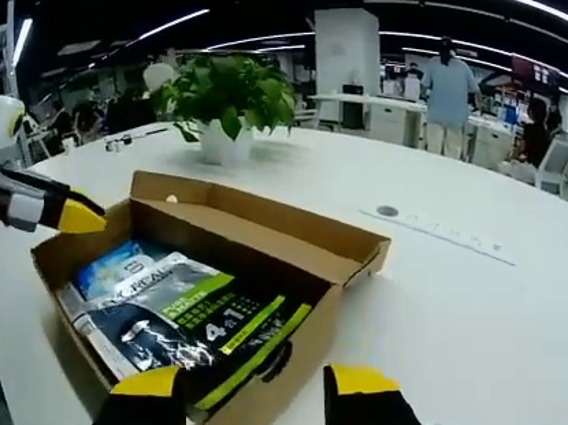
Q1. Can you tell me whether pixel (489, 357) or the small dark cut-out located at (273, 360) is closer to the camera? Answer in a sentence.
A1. Between pixel (489, 357) and the small dark cut-out located at (273, 360), the one that comes first in depth is the small dark cut-out located at (273, 360).

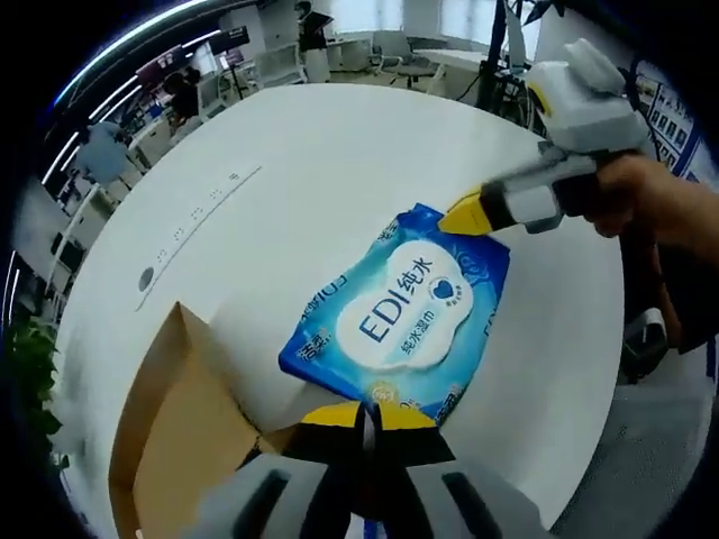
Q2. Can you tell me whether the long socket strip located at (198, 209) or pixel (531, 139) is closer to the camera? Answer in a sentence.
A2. Between the long socket strip located at (198, 209) and pixel (531, 139), the one that comes first in depth is the long socket strip located at (198, 209).

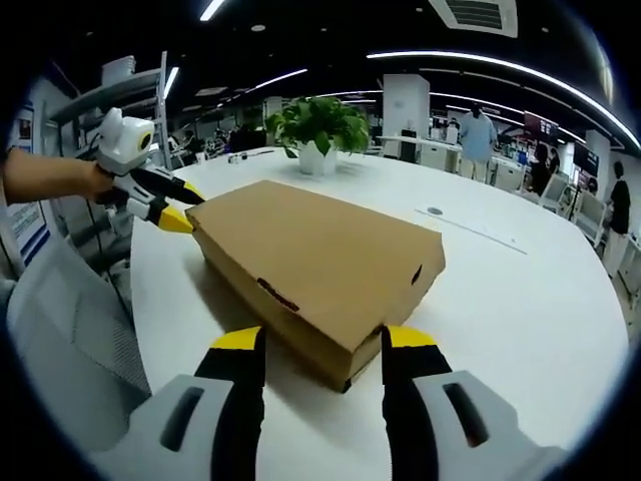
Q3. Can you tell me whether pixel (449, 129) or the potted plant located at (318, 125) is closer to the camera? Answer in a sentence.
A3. Between pixel (449, 129) and the potted plant located at (318, 125), the one that comes first in depth is the potted plant located at (318, 125).

